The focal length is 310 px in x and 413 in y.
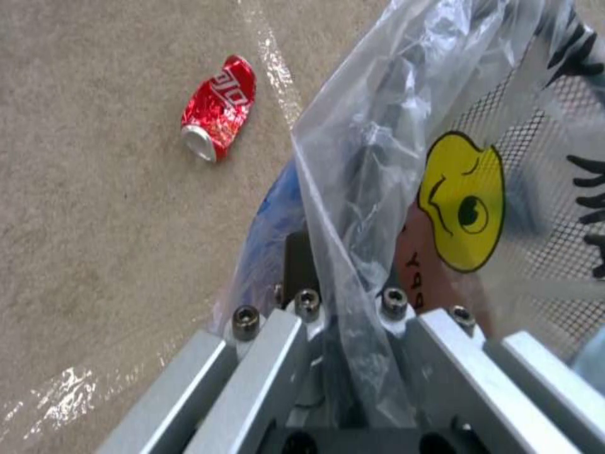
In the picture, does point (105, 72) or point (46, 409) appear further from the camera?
point (105, 72)

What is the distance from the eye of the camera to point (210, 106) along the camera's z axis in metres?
0.45

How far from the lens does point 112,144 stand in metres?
0.42

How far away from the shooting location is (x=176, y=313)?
0.38 m

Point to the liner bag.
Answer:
(371, 157)

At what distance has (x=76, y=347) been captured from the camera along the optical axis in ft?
1.13

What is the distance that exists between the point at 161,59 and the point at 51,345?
331 millimetres

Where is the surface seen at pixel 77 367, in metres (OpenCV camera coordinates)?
(-0.250, 0.117, 0.339)

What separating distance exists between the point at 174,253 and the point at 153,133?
0.14 metres

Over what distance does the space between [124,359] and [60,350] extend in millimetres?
66

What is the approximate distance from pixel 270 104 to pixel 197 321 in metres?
0.28

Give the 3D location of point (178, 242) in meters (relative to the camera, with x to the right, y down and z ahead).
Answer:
(-0.165, 0.015, 0.407)

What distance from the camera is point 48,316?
34.4 cm

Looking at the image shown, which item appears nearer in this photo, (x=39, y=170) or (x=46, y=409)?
(x=46, y=409)

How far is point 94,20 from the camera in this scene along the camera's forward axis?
1.518ft

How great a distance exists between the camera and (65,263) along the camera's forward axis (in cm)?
36.3

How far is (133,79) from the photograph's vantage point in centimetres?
45.4

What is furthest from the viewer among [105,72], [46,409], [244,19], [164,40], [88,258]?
[244,19]
